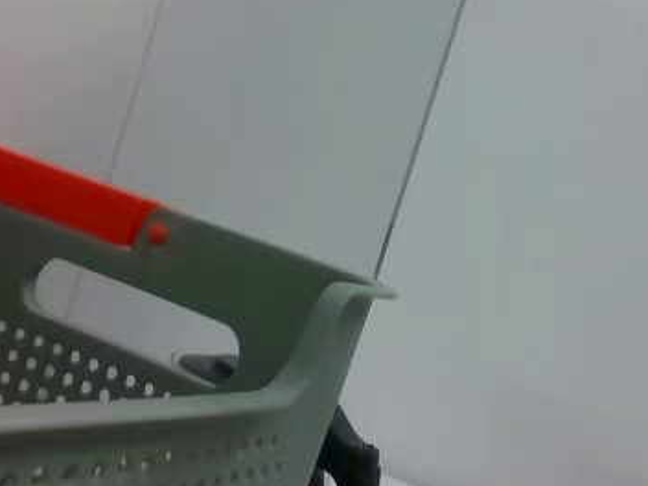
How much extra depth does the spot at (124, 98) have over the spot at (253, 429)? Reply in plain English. Relative to the spot at (253, 429), the spot at (124, 98) is further back by 293 mm.
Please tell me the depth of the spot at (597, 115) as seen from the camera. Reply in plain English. In camera coordinates, the spot at (597, 115) has a depth of 911 mm.
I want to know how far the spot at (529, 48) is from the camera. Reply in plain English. From the lens, the spot at (529, 48) is about 939 mm away.
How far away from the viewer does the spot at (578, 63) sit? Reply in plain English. Measured from the camera, the spot at (578, 63) is 921 mm away.
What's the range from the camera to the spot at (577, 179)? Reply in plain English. The depth of the spot at (577, 179) is 915 mm.
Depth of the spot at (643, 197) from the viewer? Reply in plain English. From the viewpoint of this photo, the spot at (643, 197) is 892 mm away.
